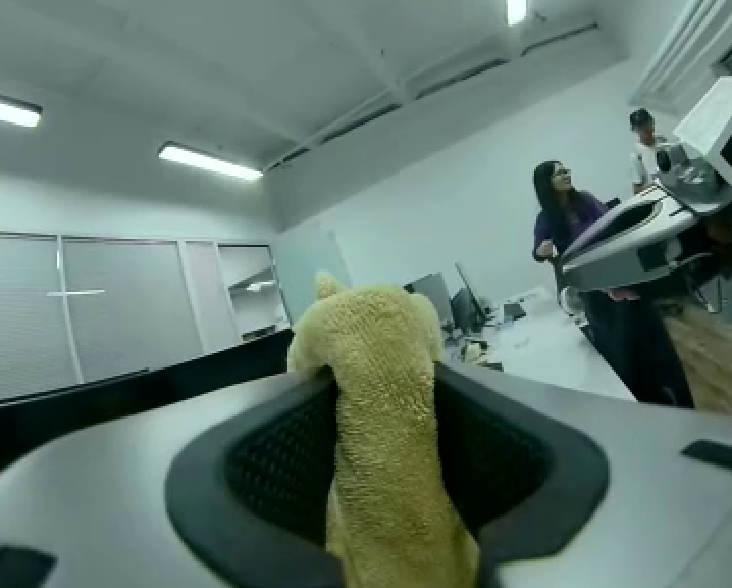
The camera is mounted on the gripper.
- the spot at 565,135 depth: 2.84 meters
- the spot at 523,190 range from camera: 3.14 meters
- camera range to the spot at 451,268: 3.53 meters
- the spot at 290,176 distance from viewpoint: 4.22 meters
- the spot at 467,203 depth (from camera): 3.38 meters
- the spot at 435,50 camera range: 2.67 meters
